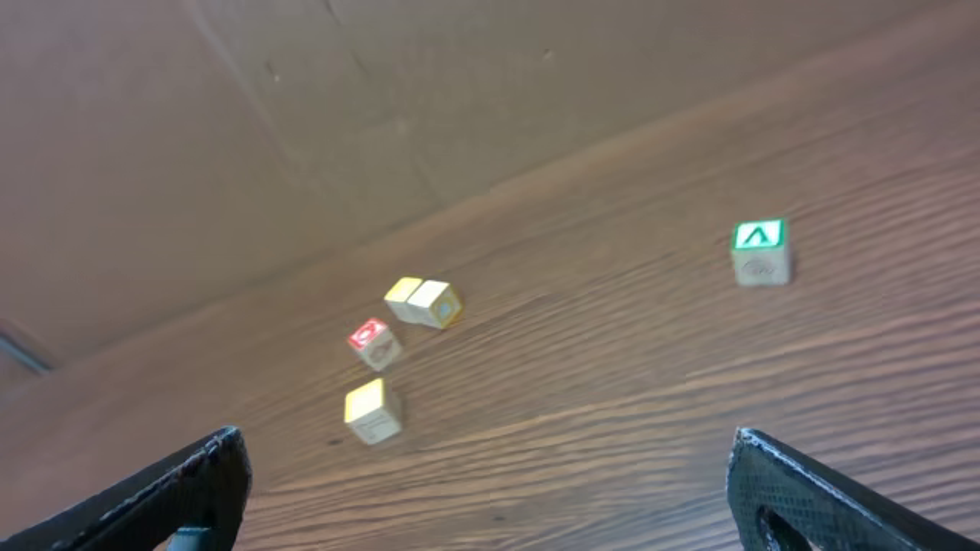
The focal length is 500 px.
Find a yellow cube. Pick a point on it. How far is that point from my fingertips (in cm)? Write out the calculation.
Where the fingertips would meet: pixel (484, 455), depth ≈ 9.5 cm
Yellow cube: pixel (372, 412), depth ≈ 34.8 cm
Forward = object depth - fingertip depth = 34.8 - 9.5 = 25.3 cm
Right of the fingertips ≈ -7.9 cm
Down from the fingertips ≈ 6.3 cm
Straight-line distance = √(forward² + right² + down²) = √(25.3² + (-7.9)² + 6.3²) = 27.2 cm
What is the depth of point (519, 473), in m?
0.292
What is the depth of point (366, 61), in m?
0.556
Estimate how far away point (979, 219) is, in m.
0.285
